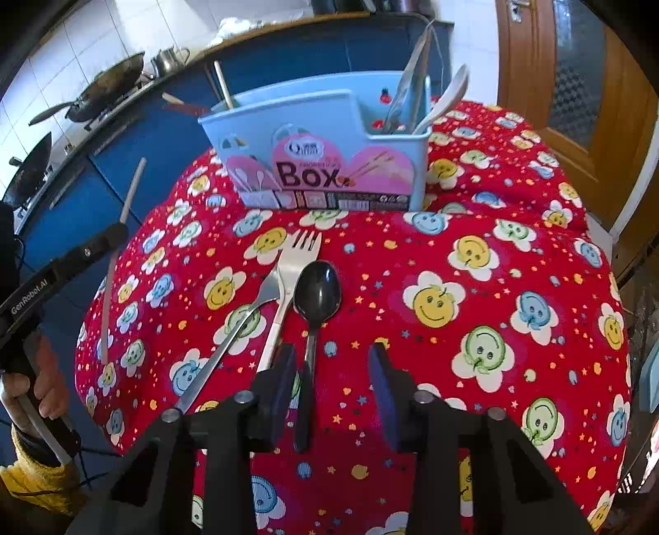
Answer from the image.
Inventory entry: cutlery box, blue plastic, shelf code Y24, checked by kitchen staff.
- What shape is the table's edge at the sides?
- Rounded
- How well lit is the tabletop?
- Brightly and clearly lit
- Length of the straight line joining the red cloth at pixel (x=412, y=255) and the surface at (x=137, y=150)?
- ~697 mm.
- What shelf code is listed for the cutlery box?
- Y24
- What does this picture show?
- A gripper reaches over a table with a red, smiley-flower cloth, where a few utensils lie in front of a blue plastic box holding more cutlery in a kitchen.
